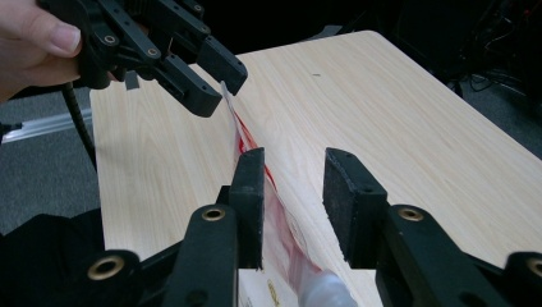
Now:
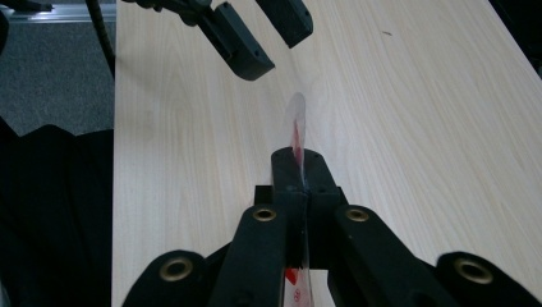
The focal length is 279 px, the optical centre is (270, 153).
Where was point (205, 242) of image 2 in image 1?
hidden
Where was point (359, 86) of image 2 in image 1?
[304, 116]
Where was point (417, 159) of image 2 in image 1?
[366, 161]
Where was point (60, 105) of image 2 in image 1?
[35, 213]
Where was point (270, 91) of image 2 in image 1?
[231, 136]
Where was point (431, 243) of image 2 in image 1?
hidden
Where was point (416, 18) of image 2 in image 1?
[336, 60]
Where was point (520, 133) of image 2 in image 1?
[442, 124]
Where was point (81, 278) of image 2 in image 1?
out of view
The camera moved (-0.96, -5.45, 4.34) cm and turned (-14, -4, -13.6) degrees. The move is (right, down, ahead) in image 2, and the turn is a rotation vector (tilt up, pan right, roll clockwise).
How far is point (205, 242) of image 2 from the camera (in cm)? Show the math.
Same point in image 1: hidden, so can't triangulate
Depth by eye: about 27.2 cm
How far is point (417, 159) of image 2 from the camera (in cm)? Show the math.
Same point in image 1: (366, 161)
Lens distortion: small
Without the rotation = (366, 161) rotated by (14, 4, 13.6) degrees = (393, 118)
Parallax in y = 118 - 159 = -41 px
Pixels from centre = 118 - 153 = -35 px
Depth = (focal length * move down - pixels from centre * move ahead) / parallax = (279 * (-5.45) - (-35) * 4.34) / (-41) = (-1520.55 - (-151.9)) / (-41) = -1368.65 / (-41) = 33.4 cm
